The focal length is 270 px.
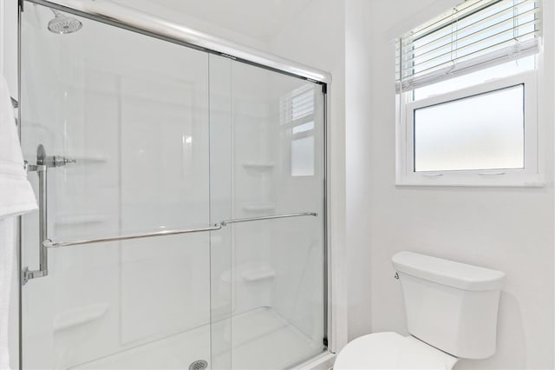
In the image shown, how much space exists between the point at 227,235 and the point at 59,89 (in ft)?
3.21

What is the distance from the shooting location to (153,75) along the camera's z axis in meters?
1.40

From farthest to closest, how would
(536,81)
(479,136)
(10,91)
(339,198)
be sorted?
(339,198), (479,136), (536,81), (10,91)

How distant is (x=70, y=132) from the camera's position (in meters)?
1.14

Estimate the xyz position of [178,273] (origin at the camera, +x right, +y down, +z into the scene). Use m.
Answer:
(-0.59, 0.52, 1.57)

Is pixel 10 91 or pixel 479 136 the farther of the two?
pixel 479 136

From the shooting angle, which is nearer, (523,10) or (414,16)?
(523,10)

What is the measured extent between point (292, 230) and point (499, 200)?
1006 millimetres

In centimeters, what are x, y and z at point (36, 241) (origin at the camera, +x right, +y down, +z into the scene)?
(-88, 20, 97)

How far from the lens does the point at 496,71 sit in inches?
46.0

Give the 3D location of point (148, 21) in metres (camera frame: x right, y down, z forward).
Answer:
(-0.53, -0.67, 1.08)

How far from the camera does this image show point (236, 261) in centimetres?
149

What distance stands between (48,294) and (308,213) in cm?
127

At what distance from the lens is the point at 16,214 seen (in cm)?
55

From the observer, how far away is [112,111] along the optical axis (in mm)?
1335

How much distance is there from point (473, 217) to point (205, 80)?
56.2 inches

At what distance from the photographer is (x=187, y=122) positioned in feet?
4.77

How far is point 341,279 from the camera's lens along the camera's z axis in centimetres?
152

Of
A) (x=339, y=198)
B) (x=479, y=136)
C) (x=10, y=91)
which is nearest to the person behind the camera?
(x=10, y=91)

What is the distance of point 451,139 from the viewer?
1.32m

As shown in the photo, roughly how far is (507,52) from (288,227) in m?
1.32

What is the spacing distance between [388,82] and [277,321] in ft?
5.07

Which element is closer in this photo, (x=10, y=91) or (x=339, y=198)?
(x=10, y=91)
